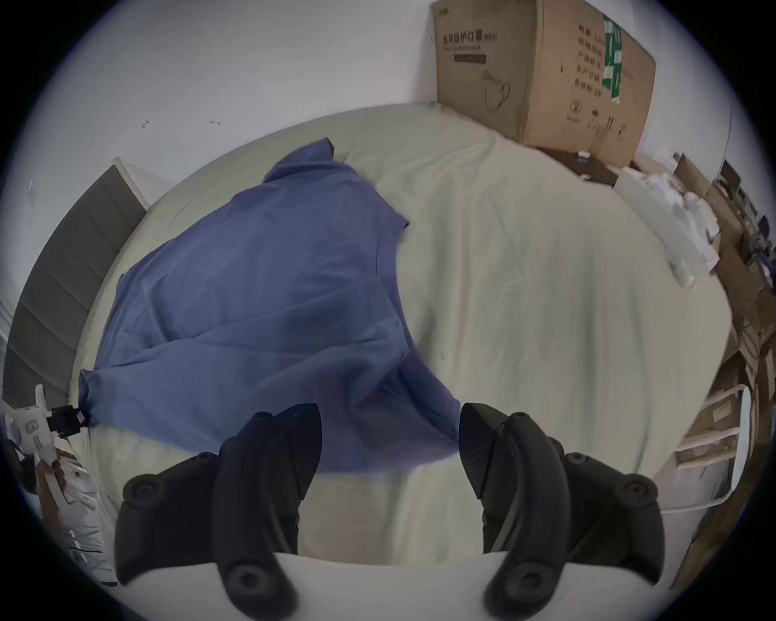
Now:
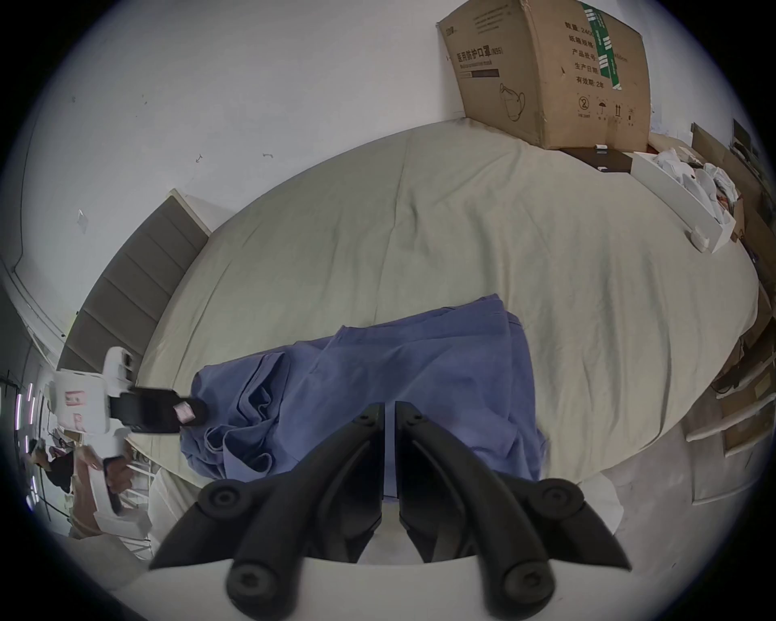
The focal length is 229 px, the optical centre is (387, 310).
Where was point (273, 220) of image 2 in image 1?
[202, 198]
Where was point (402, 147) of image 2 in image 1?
[359, 123]
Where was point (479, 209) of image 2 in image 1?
[435, 204]
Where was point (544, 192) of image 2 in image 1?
[518, 192]
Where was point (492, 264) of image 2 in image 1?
[442, 284]
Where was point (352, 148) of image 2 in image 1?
[306, 121]
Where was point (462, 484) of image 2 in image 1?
on the gripper
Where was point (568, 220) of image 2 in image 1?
[547, 233]
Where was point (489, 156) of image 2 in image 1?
[456, 143]
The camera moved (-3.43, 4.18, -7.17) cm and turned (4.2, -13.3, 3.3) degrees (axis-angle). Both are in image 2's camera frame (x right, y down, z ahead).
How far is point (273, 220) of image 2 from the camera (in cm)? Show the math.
Match in image 1: (202, 198)
Lens distortion: too large to triangulate
Estimated depth ≈ 60.5 cm
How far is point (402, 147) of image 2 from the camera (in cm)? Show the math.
Match in image 1: (359, 123)
Lens distortion: too large to triangulate
Estimated depth ≈ 63.0 cm
